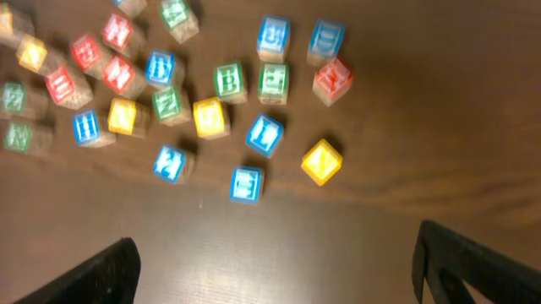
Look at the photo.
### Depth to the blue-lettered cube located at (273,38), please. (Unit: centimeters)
About 29.6 centimeters.

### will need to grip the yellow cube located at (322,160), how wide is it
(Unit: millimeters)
About 38 millimeters.

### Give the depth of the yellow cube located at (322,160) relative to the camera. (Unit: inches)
About 11.0 inches.

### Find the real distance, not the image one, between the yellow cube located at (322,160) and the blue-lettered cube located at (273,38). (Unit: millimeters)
About 141 millimeters.

